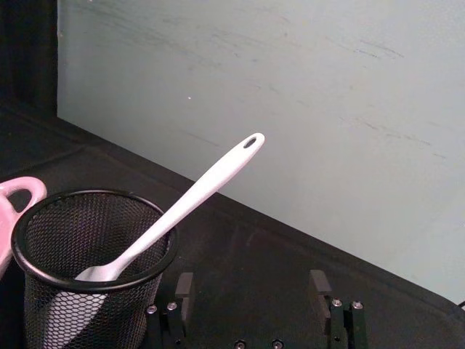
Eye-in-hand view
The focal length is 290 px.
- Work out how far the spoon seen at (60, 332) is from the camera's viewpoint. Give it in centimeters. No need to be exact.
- 16 centimeters
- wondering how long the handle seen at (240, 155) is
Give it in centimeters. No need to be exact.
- 14 centimeters
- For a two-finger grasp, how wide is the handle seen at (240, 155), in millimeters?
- 13 millimeters
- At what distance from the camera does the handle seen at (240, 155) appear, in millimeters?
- 193 millimeters
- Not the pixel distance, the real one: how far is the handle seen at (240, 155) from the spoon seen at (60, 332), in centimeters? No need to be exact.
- 15 centimeters
